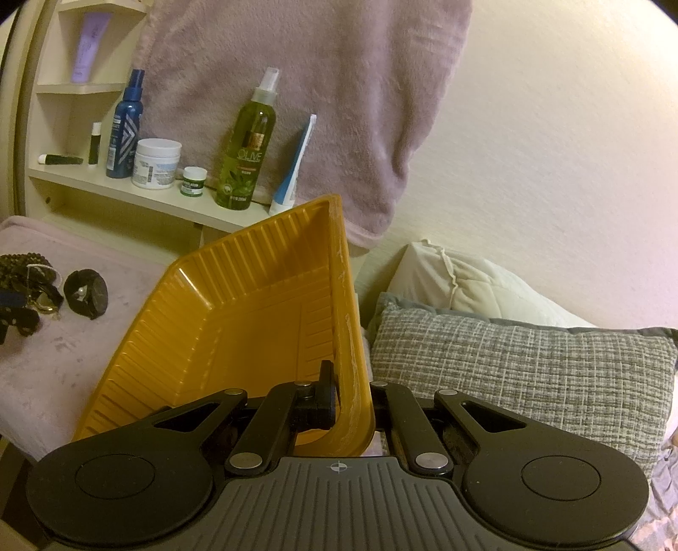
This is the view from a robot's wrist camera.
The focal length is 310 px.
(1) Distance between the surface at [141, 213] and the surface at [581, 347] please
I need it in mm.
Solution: 615
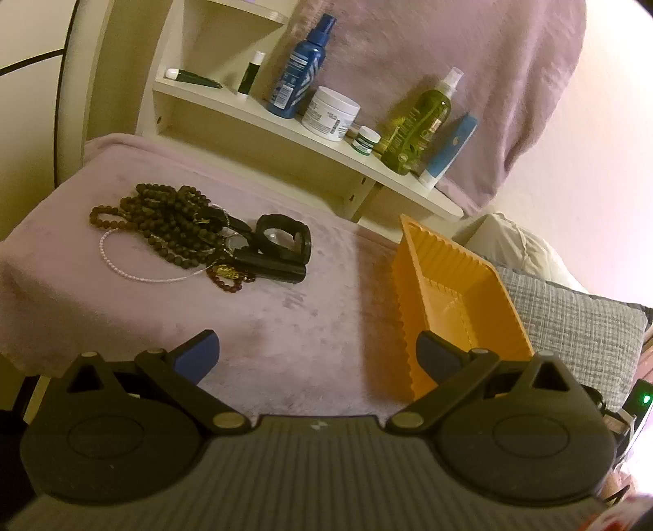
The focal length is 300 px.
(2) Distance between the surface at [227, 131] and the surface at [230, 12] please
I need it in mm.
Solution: 193
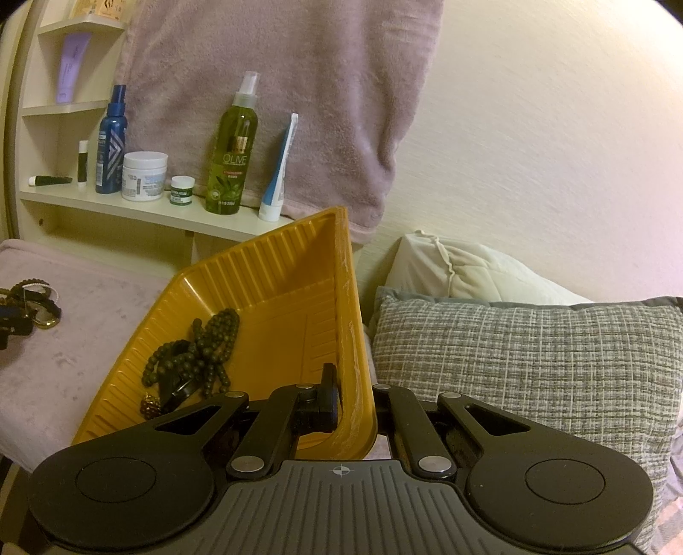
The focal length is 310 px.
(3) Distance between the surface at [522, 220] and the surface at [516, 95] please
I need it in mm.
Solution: 217
